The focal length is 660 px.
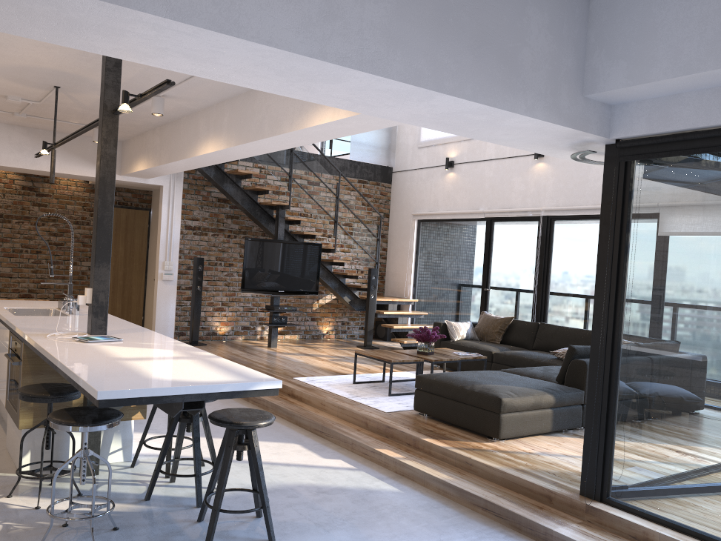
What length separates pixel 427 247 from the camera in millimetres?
10579

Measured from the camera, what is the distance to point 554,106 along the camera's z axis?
3377 millimetres

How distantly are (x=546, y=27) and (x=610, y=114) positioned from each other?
67 cm

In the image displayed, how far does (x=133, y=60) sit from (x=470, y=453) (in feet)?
10.8

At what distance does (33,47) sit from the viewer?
186 inches

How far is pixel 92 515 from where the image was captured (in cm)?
318

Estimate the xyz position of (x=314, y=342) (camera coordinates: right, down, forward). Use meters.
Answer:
(-0.71, 1.11, 10.11)

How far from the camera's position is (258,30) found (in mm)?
2411

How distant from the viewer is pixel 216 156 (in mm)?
6454

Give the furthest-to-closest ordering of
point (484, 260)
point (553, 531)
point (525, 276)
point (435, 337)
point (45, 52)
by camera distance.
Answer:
point (484, 260) → point (525, 276) → point (435, 337) → point (45, 52) → point (553, 531)

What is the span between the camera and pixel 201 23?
2.29m

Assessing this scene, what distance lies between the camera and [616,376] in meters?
3.72

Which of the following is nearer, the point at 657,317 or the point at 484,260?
the point at 657,317

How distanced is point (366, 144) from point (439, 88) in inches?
318

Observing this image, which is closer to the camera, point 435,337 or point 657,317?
point 657,317

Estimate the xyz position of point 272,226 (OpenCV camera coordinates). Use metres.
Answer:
(-1.28, -0.64, 9.53)

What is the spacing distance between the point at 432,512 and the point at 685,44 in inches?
113

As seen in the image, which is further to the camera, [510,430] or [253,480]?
[510,430]

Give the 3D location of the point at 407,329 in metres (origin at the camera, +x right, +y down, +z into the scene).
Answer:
(0.72, 0.89, 9.94)

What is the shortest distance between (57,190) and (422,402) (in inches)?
278

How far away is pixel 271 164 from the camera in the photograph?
29.2 ft

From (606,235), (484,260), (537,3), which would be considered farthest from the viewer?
(484,260)

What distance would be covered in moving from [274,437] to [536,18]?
12.2 ft
